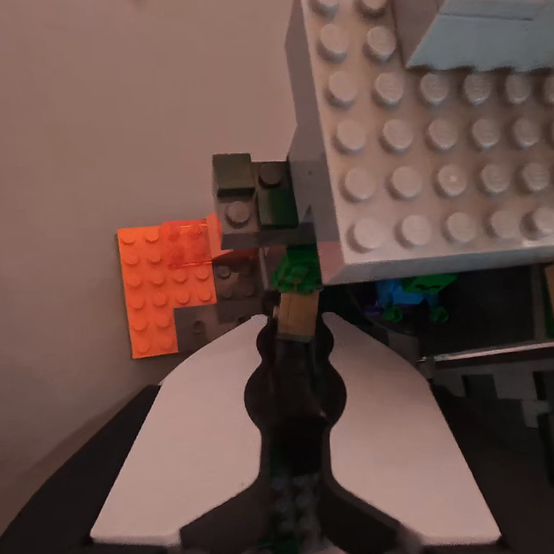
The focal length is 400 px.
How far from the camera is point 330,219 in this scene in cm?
6.6

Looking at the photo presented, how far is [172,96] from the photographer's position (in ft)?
0.577

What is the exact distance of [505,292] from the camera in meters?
0.108

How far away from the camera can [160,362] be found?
146mm

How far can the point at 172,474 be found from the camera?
0.069 meters

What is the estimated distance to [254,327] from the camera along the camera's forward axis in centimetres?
11.7

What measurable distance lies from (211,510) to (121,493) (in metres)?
0.017

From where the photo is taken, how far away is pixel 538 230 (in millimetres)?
67

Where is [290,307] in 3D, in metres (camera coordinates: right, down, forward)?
(0.005, 0.012, 0.134)

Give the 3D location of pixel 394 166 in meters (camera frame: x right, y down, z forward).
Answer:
(0.019, -0.017, 0.067)

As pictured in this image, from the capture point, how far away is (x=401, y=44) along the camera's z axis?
7.0 centimetres

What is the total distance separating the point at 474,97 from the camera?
7.0cm

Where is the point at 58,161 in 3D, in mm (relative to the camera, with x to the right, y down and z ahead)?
(-80, -40, 162)
